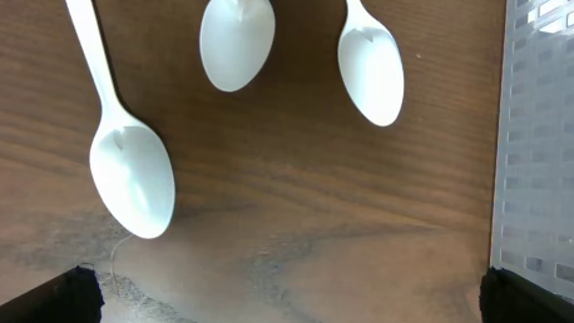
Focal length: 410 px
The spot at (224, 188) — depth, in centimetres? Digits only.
21.4

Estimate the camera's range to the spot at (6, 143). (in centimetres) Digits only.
19.5

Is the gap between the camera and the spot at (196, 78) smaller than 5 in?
No.

